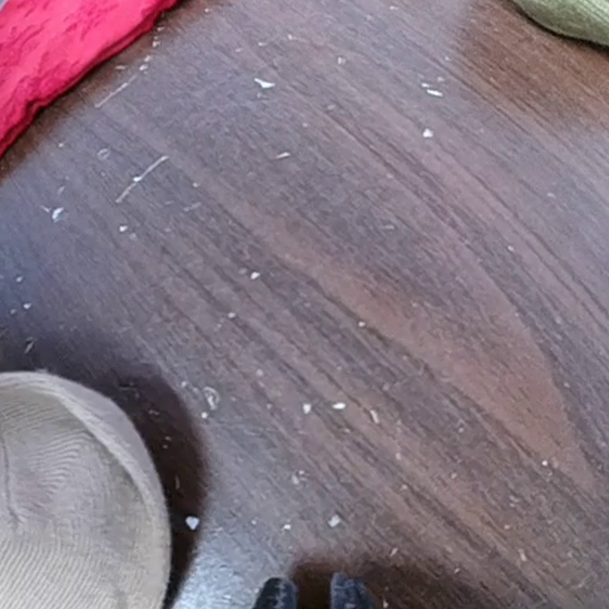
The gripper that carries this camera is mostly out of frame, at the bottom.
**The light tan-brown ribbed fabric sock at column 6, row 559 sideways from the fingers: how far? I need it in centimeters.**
6.9 centimeters to the left to line up with the light tan-brown ribbed fabric sock at column 6, row 559.

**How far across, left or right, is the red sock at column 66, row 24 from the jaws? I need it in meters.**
For the red sock at column 66, row 24: 0.086 meters to the left.

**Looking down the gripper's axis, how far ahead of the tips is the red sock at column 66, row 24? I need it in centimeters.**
Around 11.0 centimeters forward.

